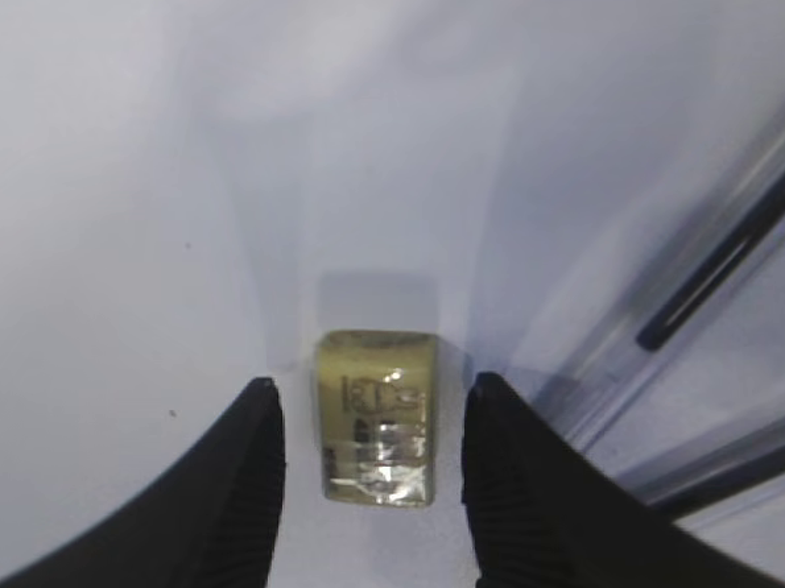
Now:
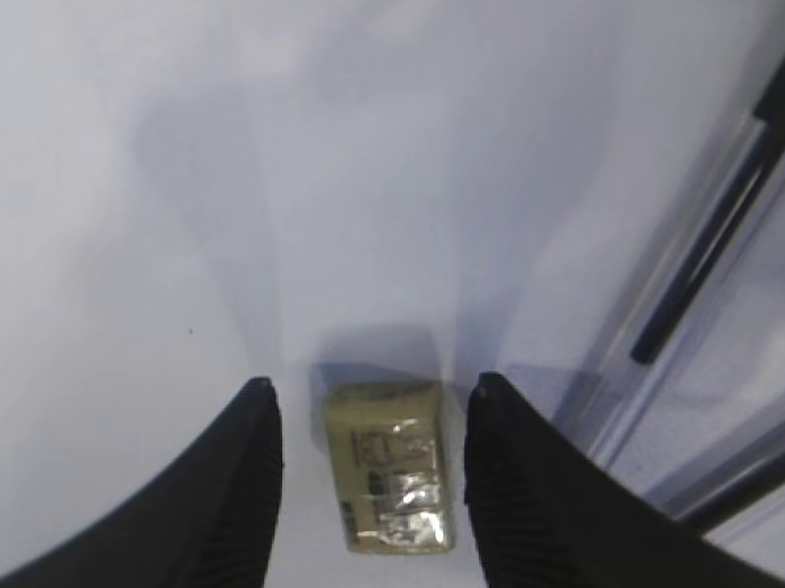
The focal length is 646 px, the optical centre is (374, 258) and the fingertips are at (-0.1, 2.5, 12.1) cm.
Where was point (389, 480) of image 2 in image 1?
[376, 429]
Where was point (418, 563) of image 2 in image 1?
[395, 516]
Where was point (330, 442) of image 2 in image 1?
[320, 384]
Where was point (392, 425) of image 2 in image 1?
[385, 374]
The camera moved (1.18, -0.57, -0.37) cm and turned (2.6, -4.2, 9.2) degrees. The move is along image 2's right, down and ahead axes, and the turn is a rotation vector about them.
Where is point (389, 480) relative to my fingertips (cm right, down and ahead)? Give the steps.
Match in image 1: (376, 429)
Lens distortion: small
With the camera's turn undone = (376, 429) rotated by (-2.6, 4.2, -9.2) degrees = (454, 455)
Shift in x = 454 - 389 = 65 px
Pixels from centre = 454 - 374 = 80 px
Depth = (focal length * move right - pixels from centre * move ahead) / shift = (646 * 1.18 - 80 * (-0.37)) / 65 = (762.28 - (-29.6)) / 65 = 791.88 / 65 = 12.2 cm
Right of the camera = (x - centre x) * depth / focal length = (389 - 374) * 12.2 / 646 = 0.3 cm
Down from the camera = (y - centre y) * depth / focal length = (480 - 258) * 12.2 / 646 = 4.2 cm
From the fingertips = (right, down, depth) - fingertips = (0.3, 4.2, 12.2) - (-0.1, 2.5, 12.1) = (0.4, 1.7, 0.1) cm
Between the fingers? maybe
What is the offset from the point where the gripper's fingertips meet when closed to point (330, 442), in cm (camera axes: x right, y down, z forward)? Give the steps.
Match in image 1: (320, 384)
Lens distortion: small
With the camera's turn undone = (320, 384) rotated by (-2.6, 4.2, -9.2) degrees = (390, 418)
Shift in x = 390 - 330 = 60 px
Pixels from centre = 390 - 374 = 16 px
Depth = (focal length * move right - pixels from centre * move ahead) / shift = (646 * 1.18 - 16 * (-0.37)) / 60 = (762.28 - (-5.92)) / 60 = 768.2 / 60 = 12.8 cm
Right of the camera = (x - centre x) * depth / focal length = (330 - 374) * 12.8 / 646 = -0.9 cm
Down from the camera = (y - centre y) * depth / focal length = (442 - 258) * 12.8 / 646 = 3.6 cm
From the fingertips = (right, down, depth) - fingertips = (-0.9, 3.6, 12.8) - (-0.1, 2.5, 12.1) = (-0.8, 1.1, 0.7) cm
Between the fingers? maybe
